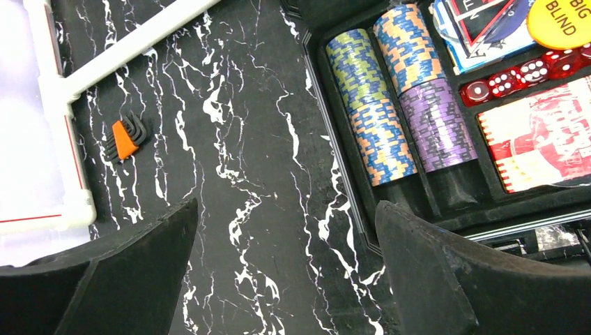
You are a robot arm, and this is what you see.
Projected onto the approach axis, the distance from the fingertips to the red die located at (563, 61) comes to 0.118 m.
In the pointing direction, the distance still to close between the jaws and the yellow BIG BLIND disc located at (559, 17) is 0.139 m.
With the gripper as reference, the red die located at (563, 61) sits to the right.
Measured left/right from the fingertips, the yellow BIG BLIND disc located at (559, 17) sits 0.196 m to the right.
